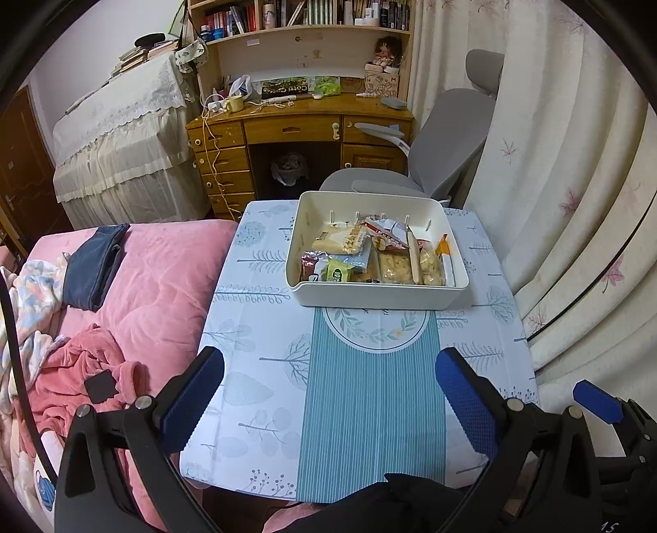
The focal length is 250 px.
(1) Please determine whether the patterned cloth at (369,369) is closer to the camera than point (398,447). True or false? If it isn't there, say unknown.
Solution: false
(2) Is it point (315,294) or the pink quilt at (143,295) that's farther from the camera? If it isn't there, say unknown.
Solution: pink quilt at (143,295)
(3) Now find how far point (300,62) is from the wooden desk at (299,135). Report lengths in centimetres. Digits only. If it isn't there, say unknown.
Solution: 63.7
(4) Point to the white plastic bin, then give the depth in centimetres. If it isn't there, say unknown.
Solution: (376,293), 40.7 cm
